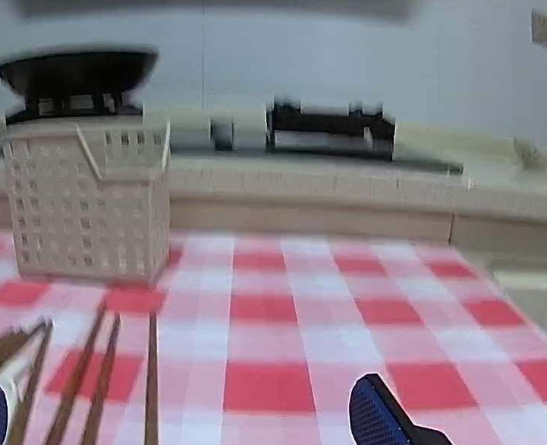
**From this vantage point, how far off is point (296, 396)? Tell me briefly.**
276 mm from the camera.

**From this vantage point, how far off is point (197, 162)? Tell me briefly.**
546 mm from the camera.

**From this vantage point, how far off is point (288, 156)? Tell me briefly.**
628 mm from the camera.

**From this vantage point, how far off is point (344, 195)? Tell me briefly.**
556 mm from the camera.

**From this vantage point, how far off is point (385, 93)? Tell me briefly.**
1121 mm from the camera.

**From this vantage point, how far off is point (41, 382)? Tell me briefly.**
257 mm from the camera.

